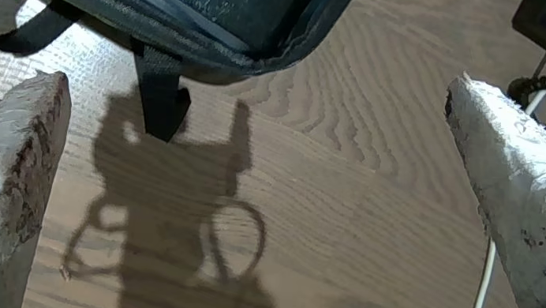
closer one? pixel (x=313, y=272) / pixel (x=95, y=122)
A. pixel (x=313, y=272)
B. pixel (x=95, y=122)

B. pixel (x=95, y=122)

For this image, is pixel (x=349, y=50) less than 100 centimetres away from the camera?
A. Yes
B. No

A. Yes

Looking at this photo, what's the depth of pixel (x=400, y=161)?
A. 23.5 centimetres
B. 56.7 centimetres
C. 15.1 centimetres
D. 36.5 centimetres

B. 56.7 centimetres

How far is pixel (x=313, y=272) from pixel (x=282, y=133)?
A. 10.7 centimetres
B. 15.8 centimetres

B. 15.8 centimetres

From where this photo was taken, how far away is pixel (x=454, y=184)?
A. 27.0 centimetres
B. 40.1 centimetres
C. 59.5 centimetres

C. 59.5 centimetres

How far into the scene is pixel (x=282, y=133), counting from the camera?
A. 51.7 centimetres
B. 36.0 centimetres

A. 51.7 centimetres

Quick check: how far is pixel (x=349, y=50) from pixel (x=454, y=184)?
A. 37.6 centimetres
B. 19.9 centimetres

B. 19.9 centimetres

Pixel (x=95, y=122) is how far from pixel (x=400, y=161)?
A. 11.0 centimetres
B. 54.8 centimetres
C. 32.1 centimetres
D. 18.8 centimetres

C. 32.1 centimetres

